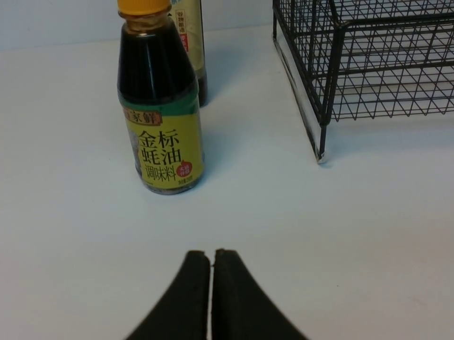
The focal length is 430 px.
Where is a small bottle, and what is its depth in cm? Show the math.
Position in the image: (161, 108)
Edges: (118, 99), (197, 93)
Apparent size = sqrt((197 - 118)^2 + (99 - 93)^2) = 79 px
Actual size: about 5.4 cm
Distance from the camera = focal length * actual size / apparent size = 430 * 5.4 / 79 = 29.4 cm
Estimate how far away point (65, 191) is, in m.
0.349
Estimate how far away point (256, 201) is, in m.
0.328
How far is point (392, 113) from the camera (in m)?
0.390
